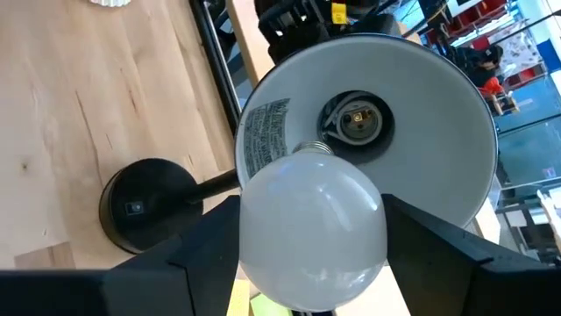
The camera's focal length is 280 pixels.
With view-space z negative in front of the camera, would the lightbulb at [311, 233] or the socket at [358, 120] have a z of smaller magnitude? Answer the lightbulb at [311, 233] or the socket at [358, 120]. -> the lightbulb
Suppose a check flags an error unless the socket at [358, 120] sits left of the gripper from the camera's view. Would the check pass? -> no
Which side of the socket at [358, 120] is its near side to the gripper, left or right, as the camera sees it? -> left
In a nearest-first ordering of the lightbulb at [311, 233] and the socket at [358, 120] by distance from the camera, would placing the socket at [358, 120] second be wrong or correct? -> correct
